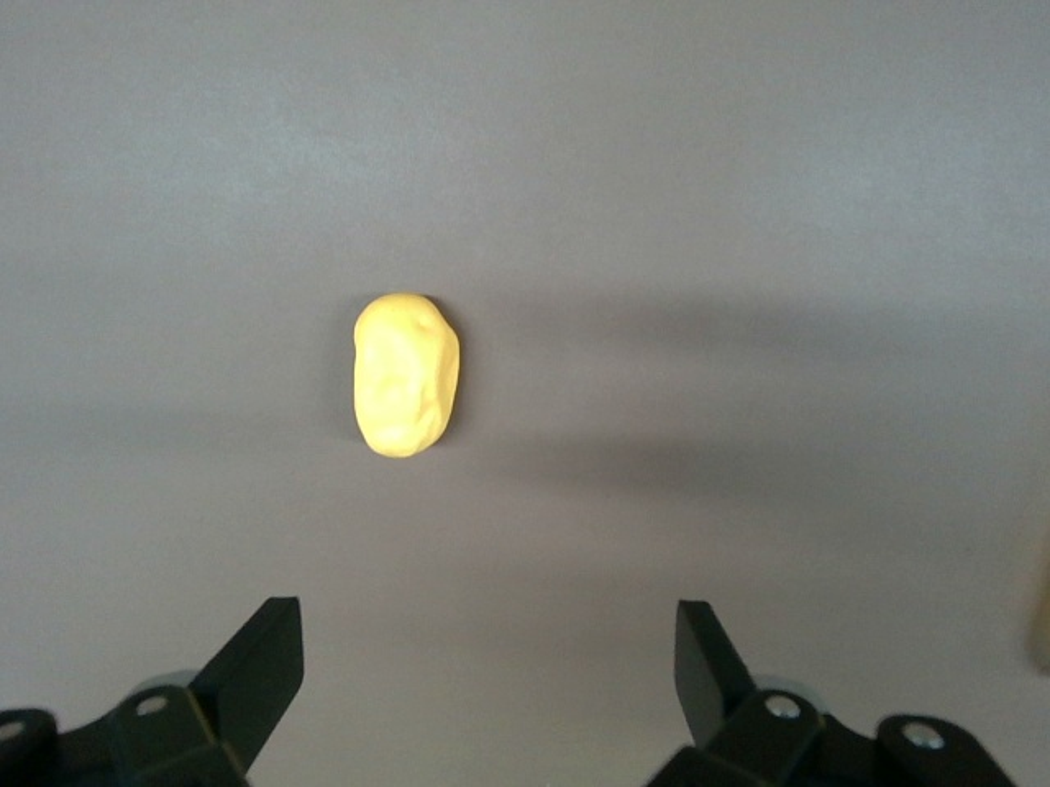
How wide should I open the fingers to get around the potato at (x=404, y=377) (meters)?
0.057

Estimate the actual length of the potato at (x=404, y=377). (Unit: meters)
0.090

